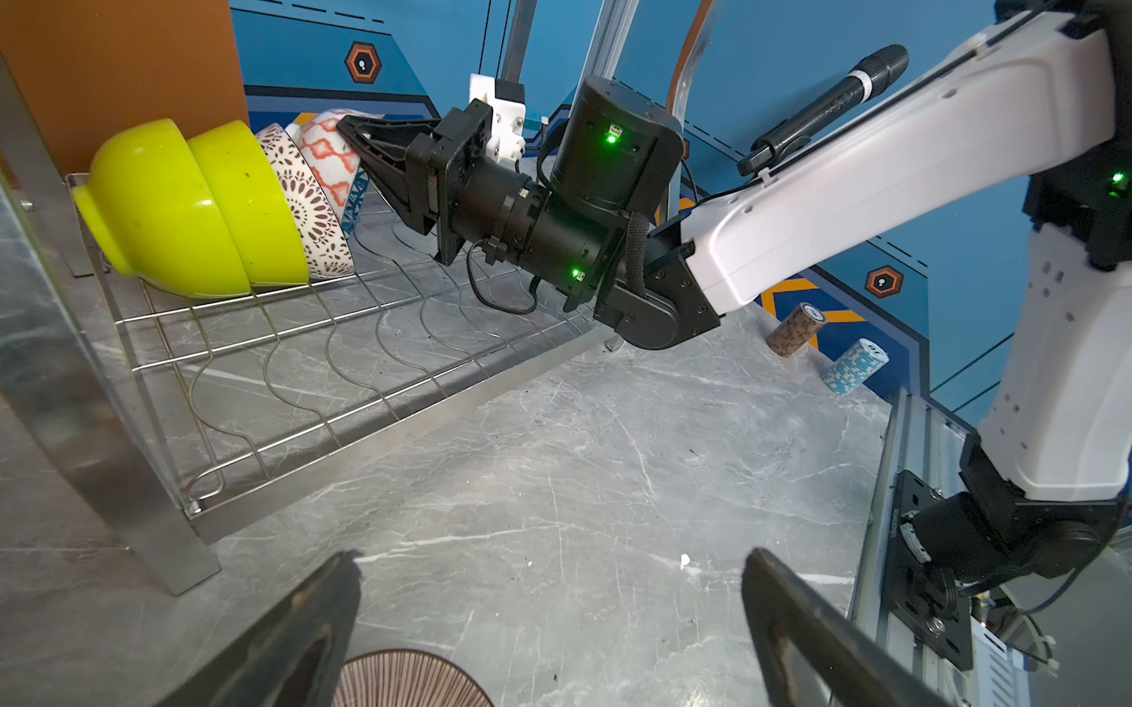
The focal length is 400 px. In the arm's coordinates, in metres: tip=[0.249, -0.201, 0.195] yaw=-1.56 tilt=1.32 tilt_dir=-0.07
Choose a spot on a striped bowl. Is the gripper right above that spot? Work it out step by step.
Striped bowl: at (412, 680)
Spot straight below the gripper: (464, 682)
Gap right in the picture ≈ -0.022 m
Gap up in the picture ≈ 0.001 m
Picture right, in the arm's axes = (cos(yaw), sin(yaw)) = (cos(-1.56), sin(-1.56)) = (0.011, -1.000)
Picture up, in the arm's axes = (-sin(yaw), cos(yaw)) = (1.000, 0.011)
Move = gap right × picture right + gap up × picture up = -0.022 × (0.011, -1.000) + 0.001 × (1.000, 0.011) = (0.001, 0.022) m
Goal = tip + move = (0.249, -0.201) + (0.001, 0.022) = (0.250, -0.179) m
Distance to move = √(0.001² + 0.022²) = 0.022 m
Lined up (within 0.02 m)? 0.022 ≥ 0.02, so no
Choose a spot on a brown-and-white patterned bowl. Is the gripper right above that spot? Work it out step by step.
Brown-and-white patterned bowl: at (307, 207)
Spot straight below the gripper: (464, 682)
Gap right in the picture ≈ -0.158 m
Gap up in the picture ≈ 0.229 m
Picture right, in the arm's axes = (cos(yaw), sin(yaw)) = (cos(-1.56), sin(-1.56)) = (0.011, -1.000)
Picture up, in the arm's axes = (-sin(yaw), cos(yaw)) = (1.000, 0.011)
Move = gap right × picture right + gap up × picture up = -0.158 × (0.011, -1.000) + 0.229 × (1.000, 0.011) = (0.227, 0.161) m
Goal = tip + move = (0.249, -0.201) + (0.227, 0.161) = (0.476, -0.040) m
Distance to move = √(0.227² + 0.161²) = 0.278 m
Lined up (within 0.02 m)? 0.278 ≥ 0.02, so no
